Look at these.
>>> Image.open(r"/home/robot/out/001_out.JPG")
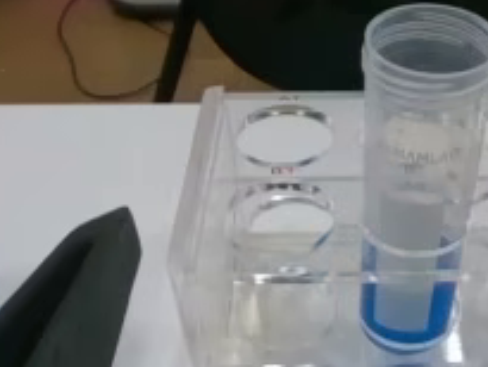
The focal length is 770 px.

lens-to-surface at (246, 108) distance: 0.243 m
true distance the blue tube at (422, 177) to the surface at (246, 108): 0.083 m
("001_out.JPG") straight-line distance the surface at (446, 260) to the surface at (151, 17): 1.840 m
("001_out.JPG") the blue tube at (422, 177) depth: 0.173 m
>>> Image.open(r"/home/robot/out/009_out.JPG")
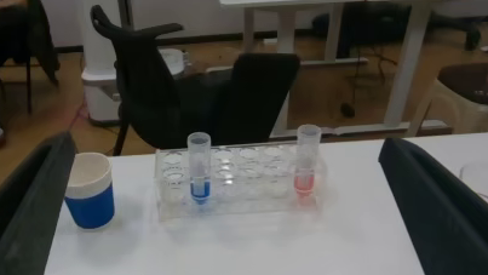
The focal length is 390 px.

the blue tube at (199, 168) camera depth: 0.511 m
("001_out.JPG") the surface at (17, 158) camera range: 0.346 m
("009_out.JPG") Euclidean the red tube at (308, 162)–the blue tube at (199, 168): 0.146 m
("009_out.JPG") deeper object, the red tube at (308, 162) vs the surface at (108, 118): the surface at (108, 118)
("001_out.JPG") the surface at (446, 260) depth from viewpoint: 0.183 m
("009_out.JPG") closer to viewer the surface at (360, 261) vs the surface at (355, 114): the surface at (360, 261)
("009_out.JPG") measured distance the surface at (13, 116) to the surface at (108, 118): 0.649 m
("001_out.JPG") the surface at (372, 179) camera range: 0.183 m
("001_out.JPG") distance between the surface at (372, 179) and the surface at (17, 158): 0.205 m
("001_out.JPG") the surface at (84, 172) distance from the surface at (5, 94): 1.492 m
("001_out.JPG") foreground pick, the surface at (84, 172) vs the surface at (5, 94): the surface at (84, 172)
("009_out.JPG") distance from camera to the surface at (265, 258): 0.493 m
